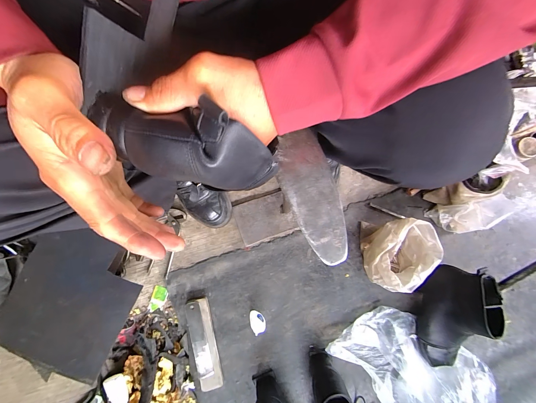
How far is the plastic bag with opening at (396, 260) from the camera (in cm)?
54.0
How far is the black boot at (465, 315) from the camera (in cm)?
50.6
